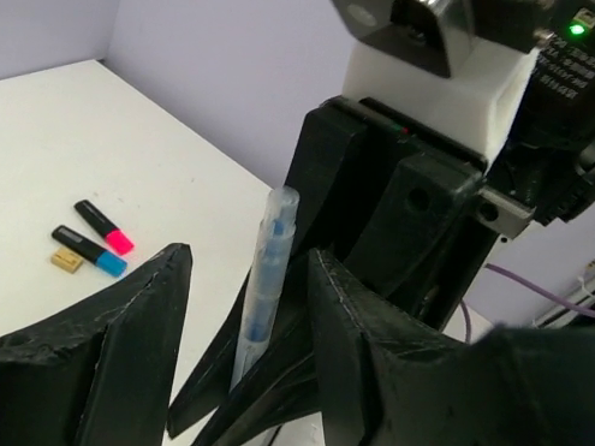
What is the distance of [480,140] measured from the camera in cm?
14.7

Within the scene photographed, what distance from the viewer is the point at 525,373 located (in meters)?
0.03

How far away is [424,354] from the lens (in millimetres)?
69

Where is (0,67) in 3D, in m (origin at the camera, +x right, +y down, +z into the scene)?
(-0.511, -0.267, 0.763)

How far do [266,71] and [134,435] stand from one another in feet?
2.70

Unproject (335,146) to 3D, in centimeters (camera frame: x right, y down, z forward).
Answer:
(1.2, -2.5, 15.5)

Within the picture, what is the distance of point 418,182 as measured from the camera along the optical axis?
5.53 inches

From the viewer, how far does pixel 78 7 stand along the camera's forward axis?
83.0cm

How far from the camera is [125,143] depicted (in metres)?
0.81

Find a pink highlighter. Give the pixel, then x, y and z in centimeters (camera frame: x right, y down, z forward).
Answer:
[106, 226], at (-26.7, 0.5, 64.3)

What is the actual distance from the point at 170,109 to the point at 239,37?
0.24 meters

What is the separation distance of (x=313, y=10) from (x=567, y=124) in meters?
0.67

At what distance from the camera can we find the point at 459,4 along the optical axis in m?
0.12

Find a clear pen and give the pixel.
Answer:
(263,273)

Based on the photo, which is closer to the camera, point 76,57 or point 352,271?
point 352,271

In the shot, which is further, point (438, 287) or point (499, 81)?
point (438, 287)

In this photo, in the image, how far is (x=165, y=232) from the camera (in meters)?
0.71

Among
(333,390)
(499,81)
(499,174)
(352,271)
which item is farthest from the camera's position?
(499,174)

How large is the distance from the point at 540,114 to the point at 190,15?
0.81 meters
